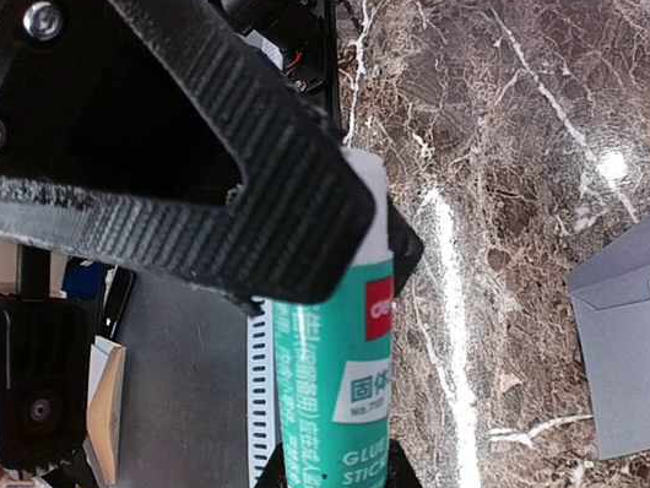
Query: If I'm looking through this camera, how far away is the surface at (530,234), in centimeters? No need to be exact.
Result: Roughly 27 cm.
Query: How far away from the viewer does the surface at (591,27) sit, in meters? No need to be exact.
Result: Somewhere near 0.26 m.
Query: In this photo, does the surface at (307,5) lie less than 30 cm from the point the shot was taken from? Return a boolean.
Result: False
